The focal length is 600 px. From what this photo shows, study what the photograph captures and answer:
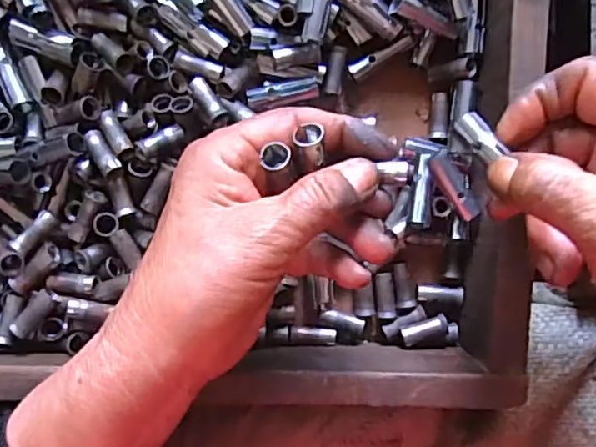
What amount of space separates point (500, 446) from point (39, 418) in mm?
221

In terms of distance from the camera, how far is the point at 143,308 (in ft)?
0.72

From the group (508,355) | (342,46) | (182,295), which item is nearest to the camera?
(182,295)

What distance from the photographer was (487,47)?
0.30 metres

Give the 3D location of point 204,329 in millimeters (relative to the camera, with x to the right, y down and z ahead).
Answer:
(-33, 38, 216)

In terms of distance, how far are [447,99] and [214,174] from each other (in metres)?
0.15

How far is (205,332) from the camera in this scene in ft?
0.71

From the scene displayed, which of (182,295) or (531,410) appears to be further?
(531,410)

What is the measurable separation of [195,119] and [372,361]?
0.15 m

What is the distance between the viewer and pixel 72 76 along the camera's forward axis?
304 mm

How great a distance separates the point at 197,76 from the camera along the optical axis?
0.30 m

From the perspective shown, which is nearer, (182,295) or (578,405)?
(182,295)

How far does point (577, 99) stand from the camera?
9.24 inches

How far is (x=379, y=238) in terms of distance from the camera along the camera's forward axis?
0.24 m

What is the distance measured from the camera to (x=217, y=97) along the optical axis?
30.3 cm

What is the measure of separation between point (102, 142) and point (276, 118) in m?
0.10

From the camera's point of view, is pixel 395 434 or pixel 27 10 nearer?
pixel 27 10

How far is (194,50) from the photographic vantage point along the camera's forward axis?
1.003ft

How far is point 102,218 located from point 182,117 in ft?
0.21

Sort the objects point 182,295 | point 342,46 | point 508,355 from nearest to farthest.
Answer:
point 182,295 → point 508,355 → point 342,46

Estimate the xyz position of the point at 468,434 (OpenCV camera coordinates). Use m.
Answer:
(0.089, 0.110, 0.315)

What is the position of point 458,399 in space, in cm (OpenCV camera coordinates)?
(7.5, 8.2, 28.2)

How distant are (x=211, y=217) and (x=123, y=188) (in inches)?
3.74
